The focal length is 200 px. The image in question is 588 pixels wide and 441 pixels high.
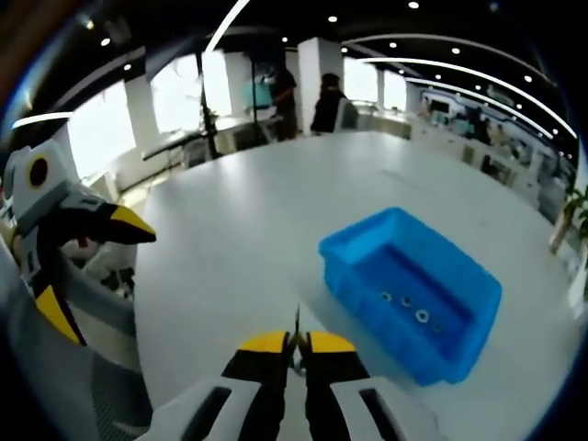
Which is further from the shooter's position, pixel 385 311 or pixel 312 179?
pixel 312 179

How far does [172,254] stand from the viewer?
0.825ft

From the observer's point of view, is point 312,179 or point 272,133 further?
point 272,133

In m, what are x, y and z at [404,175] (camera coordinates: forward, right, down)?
(0.434, 0.282, -0.154)

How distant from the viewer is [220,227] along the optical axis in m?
0.30

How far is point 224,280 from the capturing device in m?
0.21

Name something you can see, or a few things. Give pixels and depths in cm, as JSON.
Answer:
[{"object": "table", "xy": [231, 221], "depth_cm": 30.7}]

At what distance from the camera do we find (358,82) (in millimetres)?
3552

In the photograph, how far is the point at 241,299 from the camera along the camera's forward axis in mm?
192

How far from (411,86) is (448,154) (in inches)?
175.85

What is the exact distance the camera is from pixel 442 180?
16.60 inches

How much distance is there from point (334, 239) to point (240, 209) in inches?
8.29

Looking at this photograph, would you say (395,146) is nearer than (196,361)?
No

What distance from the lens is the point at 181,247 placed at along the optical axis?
264 mm

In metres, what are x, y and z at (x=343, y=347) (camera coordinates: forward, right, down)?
(0.083, 0.023, 0.056)

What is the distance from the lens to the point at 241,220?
0.31 metres

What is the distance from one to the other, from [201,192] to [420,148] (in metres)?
0.92

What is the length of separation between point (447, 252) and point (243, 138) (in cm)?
284.3
